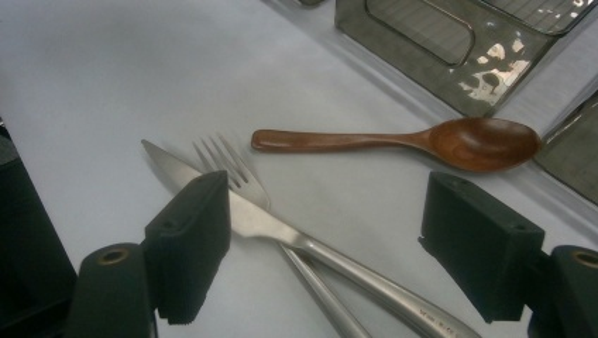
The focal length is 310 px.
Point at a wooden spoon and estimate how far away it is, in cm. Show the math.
Pixel: (483, 144)
Endpoints: (251, 144), (540, 144)
Size in pixels = 540 - 251 = 289 px
Actual size ~ 18.2 cm
Distance from the camera = focal length * actual size / size in pixels = 310 * 18.2 / 289 = 19.5 cm
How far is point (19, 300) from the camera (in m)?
0.213
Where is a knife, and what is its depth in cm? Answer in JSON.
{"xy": [254, 223], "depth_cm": 17.9}
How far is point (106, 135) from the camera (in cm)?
22.5
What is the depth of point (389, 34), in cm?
22.4
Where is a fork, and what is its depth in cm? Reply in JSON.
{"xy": [243, 183], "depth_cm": 20.2}
